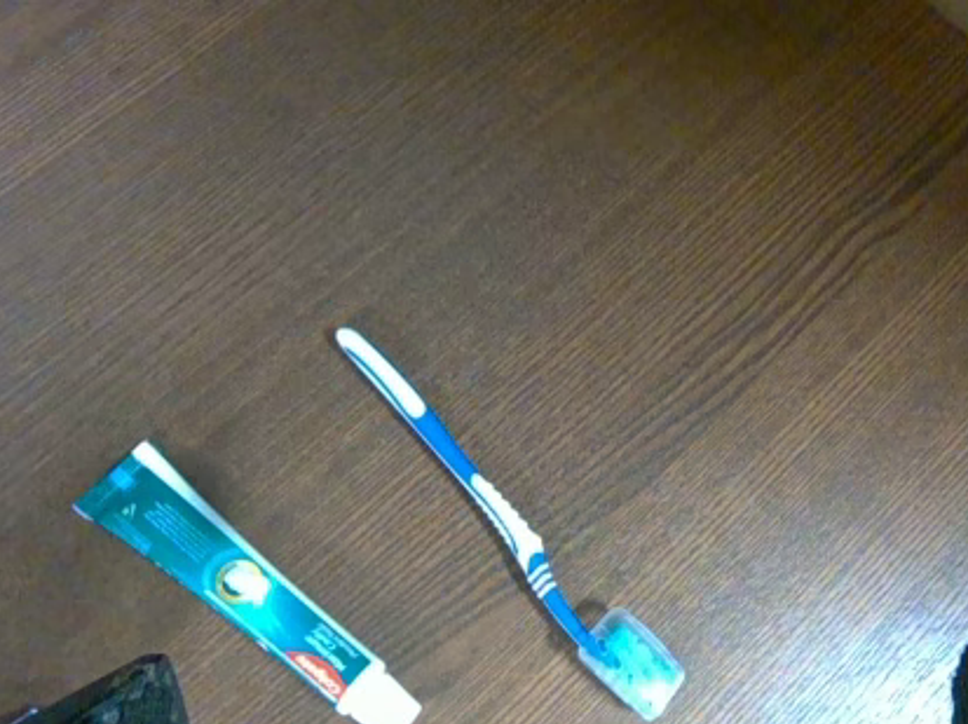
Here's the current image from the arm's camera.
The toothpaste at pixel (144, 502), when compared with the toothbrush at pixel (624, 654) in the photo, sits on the left.
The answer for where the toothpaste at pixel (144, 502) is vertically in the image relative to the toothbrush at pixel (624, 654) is up.
